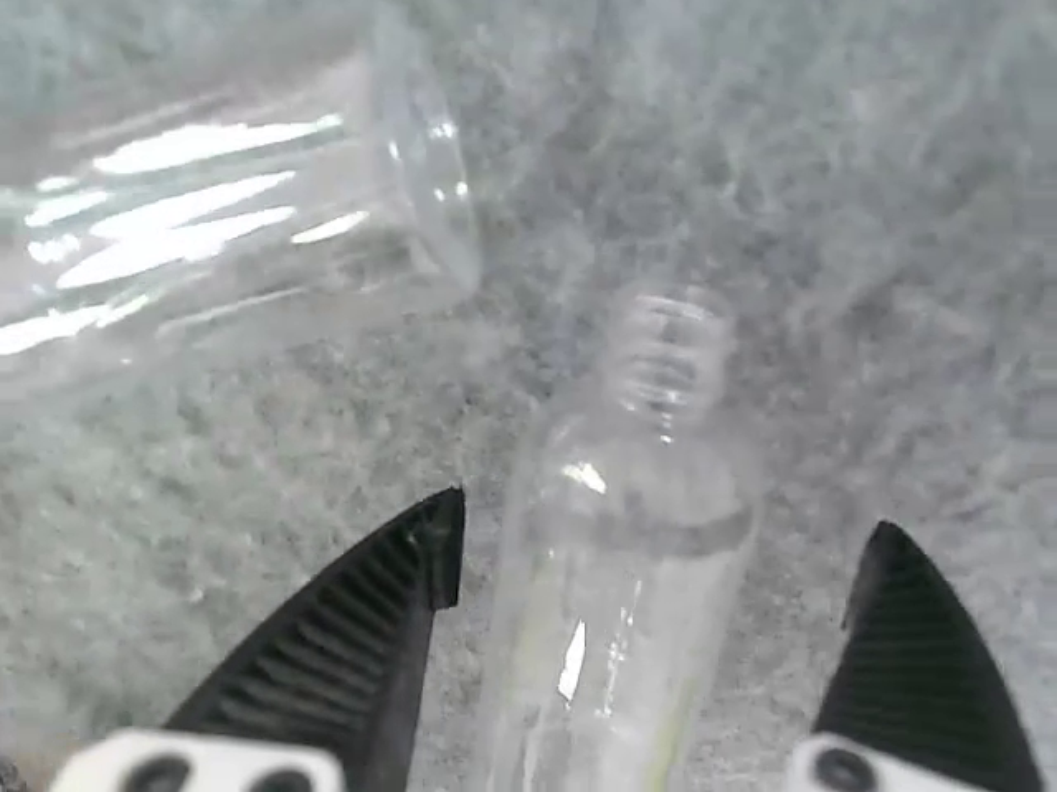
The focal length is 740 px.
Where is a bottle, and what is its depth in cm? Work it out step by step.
Location: (630, 528)
Opposite edges: (504, 527), (747, 560)
Size in the image = sqrt((747 - 504)^2 + (560 - 527)^2) = 245 px
Actual size: about 5.2 cm
Distance from the camera = focal length * actual size / size in the image = 740 * 5.2 / 245 = 15.7 cm
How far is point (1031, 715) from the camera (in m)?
0.174
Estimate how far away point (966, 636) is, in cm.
9.2
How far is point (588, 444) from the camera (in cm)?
14.6
